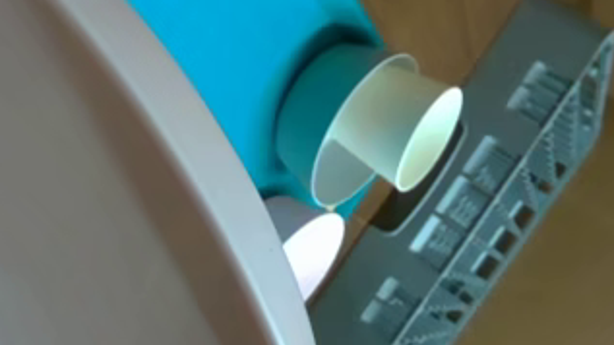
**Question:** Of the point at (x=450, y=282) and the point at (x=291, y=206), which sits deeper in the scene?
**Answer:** point at (x=450, y=282)

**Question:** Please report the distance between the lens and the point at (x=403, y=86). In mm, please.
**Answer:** 402

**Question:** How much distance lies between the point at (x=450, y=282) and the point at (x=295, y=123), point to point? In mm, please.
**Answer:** 651

